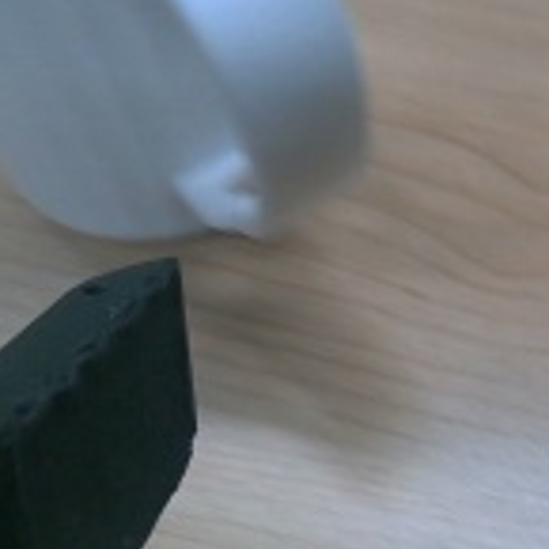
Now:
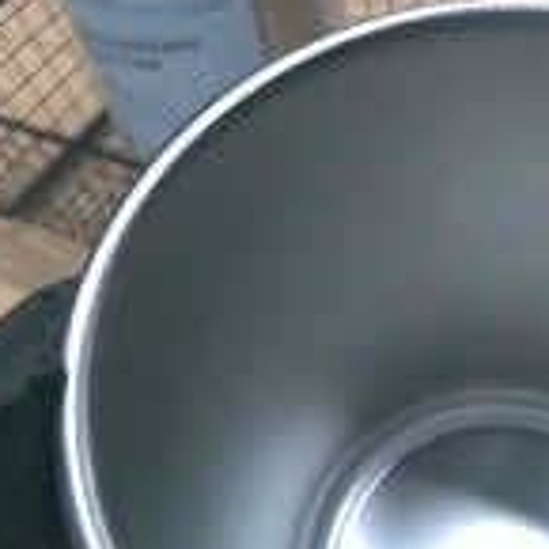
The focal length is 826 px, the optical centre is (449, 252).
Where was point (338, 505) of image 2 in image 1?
out of view
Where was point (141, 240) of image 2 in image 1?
moved
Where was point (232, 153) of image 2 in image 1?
moved
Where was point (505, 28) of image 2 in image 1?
out of view
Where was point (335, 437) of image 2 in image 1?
out of view
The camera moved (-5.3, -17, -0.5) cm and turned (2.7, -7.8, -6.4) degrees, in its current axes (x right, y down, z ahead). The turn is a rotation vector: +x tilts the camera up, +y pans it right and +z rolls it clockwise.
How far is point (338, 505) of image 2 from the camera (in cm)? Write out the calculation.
Same point in image 1: out of view, so can't triangulate
Depth ≈ 10.8 cm
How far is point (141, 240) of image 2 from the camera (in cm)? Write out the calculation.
Same point in image 1: it moved, so can't triangulate
Depth ≈ 7.5 cm
